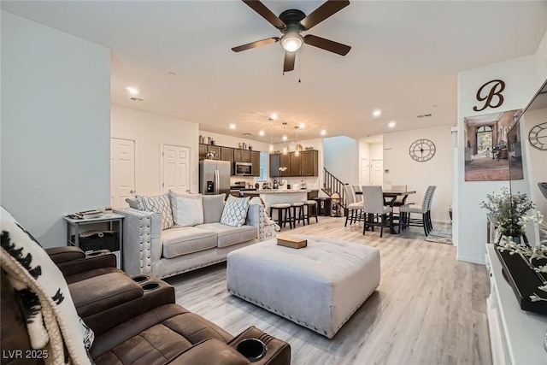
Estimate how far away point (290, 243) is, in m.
2.483
